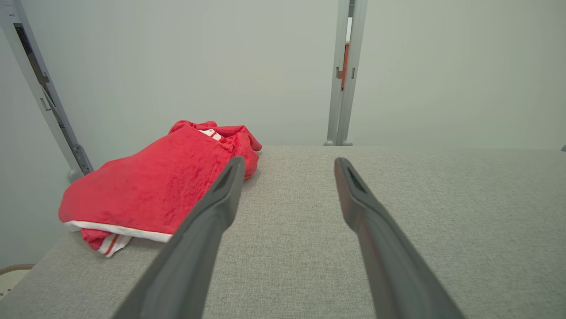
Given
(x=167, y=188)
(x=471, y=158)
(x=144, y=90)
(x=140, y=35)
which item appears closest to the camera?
(x=167, y=188)

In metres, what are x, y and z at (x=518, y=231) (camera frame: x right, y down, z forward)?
(0.301, 0.102, 0.261)

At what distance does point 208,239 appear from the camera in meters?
0.069

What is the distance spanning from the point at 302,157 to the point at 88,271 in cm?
35.3

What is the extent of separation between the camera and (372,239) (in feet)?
0.221

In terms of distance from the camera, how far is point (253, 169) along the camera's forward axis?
13.83 inches

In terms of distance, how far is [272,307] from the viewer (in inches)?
7.86

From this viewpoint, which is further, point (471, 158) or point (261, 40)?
point (261, 40)

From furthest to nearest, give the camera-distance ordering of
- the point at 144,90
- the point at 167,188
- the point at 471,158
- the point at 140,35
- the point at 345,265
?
1. the point at 144,90
2. the point at 140,35
3. the point at 471,158
4. the point at 167,188
5. the point at 345,265

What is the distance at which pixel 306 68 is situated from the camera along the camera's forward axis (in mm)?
700

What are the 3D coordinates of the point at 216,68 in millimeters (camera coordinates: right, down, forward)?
(-217, -276, 702)

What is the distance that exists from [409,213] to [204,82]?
69.2cm

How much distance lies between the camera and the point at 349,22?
0.645m

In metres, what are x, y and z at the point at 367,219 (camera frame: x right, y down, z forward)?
(0.028, 0.023, 0.073)

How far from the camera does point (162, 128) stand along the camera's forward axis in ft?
2.620

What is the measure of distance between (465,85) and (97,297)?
102.1cm

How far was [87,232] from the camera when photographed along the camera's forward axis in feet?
0.761

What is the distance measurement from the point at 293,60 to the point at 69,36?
2.385ft

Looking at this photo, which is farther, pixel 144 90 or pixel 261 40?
pixel 144 90

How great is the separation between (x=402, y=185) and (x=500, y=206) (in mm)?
134

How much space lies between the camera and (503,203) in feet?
1.003

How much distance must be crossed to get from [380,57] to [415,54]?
0.363 ft
